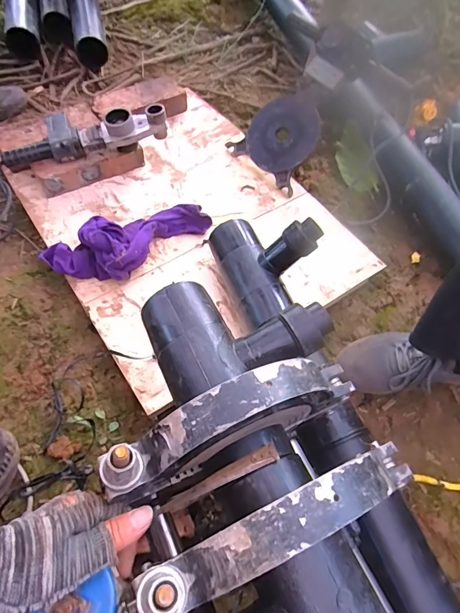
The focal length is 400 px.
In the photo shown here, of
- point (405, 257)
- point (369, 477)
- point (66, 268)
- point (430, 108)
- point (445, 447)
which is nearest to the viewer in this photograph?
point (369, 477)

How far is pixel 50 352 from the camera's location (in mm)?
705

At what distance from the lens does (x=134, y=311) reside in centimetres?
72.1

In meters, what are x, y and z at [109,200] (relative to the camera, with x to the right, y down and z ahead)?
(-0.266, -0.234, 0.875)

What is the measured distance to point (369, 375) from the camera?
0.659 meters

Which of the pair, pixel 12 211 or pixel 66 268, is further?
pixel 12 211

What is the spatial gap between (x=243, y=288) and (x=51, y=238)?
17.10 inches

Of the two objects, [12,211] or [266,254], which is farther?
[12,211]

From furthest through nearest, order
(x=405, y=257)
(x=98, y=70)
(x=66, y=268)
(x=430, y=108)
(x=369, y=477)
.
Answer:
1. (x=98, y=70)
2. (x=430, y=108)
3. (x=405, y=257)
4. (x=66, y=268)
5. (x=369, y=477)

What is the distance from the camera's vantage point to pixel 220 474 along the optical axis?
13.80 inches

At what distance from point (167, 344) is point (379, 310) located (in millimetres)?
498

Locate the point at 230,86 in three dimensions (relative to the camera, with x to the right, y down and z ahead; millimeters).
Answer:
(1, -648, 1170)

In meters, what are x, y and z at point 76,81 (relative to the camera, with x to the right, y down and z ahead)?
(-0.453, -0.664, 1.169)

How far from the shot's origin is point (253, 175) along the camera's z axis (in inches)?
36.38

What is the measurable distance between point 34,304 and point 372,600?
0.690 metres

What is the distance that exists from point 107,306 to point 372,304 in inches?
20.03

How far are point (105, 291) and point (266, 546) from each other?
1.859ft

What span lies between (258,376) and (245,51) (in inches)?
49.90

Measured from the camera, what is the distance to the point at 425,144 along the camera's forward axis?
0.980m

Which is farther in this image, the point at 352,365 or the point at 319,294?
the point at 319,294

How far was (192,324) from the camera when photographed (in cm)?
43.4

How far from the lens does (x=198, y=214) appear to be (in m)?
0.811

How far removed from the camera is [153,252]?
789 mm
